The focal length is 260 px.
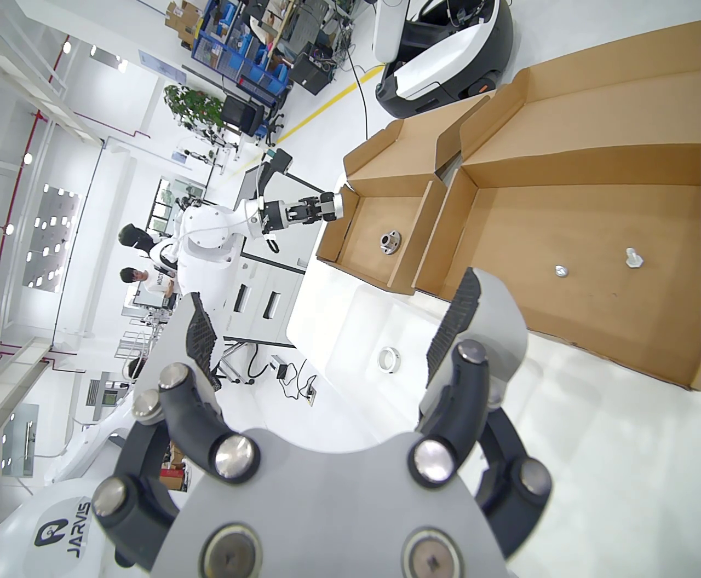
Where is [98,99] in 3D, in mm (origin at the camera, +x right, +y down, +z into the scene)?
(-4343, -3342, 4475)

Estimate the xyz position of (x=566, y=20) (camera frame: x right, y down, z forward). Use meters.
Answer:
(1.072, -1.213, 1.030)

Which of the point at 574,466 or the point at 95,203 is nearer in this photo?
the point at 574,466

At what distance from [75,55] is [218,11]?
2.689 metres

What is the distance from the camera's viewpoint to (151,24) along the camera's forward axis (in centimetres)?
345.8

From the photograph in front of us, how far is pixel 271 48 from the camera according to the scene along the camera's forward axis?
3112mm

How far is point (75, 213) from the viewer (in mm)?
4750

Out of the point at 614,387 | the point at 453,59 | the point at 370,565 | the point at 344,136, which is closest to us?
the point at 370,565

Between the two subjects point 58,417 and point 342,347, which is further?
point 58,417

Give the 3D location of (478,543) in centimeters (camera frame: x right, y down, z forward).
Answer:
(2.6, 4.7, 4.3)

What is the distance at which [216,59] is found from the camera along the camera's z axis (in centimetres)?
400.1

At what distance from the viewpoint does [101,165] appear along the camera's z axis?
487.5 cm

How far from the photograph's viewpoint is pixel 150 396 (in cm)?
7.3

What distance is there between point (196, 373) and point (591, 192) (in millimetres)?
459

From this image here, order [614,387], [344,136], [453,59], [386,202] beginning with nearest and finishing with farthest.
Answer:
[614,387]
[386,202]
[453,59]
[344,136]

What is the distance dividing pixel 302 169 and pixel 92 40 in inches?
149.03

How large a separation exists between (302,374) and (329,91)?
3124mm

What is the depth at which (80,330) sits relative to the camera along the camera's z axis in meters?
5.004

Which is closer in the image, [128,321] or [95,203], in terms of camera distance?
[95,203]

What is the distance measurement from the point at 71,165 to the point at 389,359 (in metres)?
7.018

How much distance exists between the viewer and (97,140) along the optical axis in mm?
4734

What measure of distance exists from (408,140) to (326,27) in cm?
380.3
